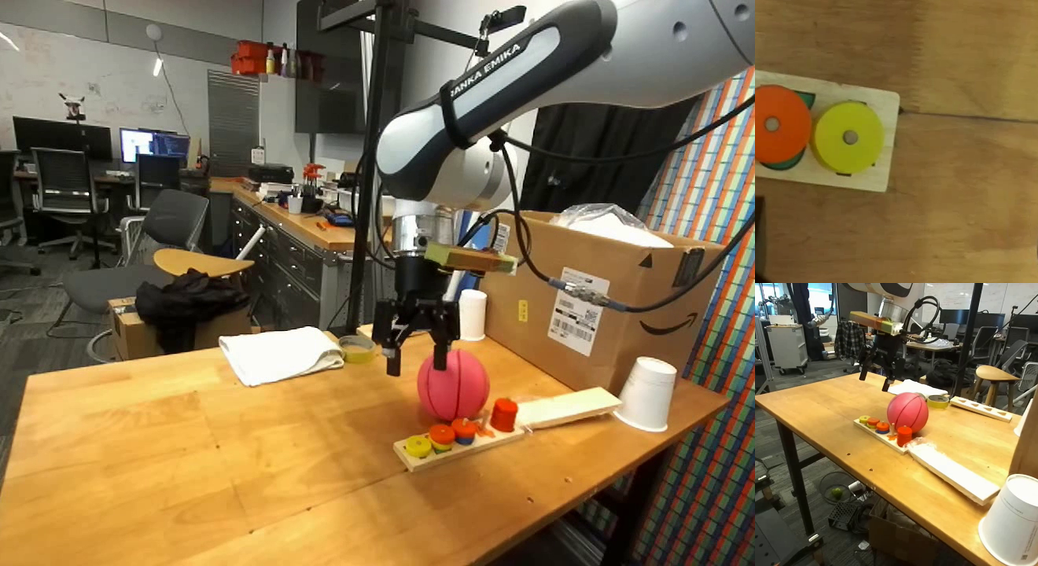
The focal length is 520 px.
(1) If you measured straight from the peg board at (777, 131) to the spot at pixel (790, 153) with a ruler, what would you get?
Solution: 1.2 centimeters
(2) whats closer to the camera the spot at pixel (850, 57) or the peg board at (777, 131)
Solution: The peg board at (777, 131)
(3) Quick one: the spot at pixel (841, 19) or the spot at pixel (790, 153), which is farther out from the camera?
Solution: The spot at pixel (841, 19)
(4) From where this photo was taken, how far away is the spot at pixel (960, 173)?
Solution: 29.9 centimeters
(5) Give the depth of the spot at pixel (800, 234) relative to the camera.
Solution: 27.1 centimeters
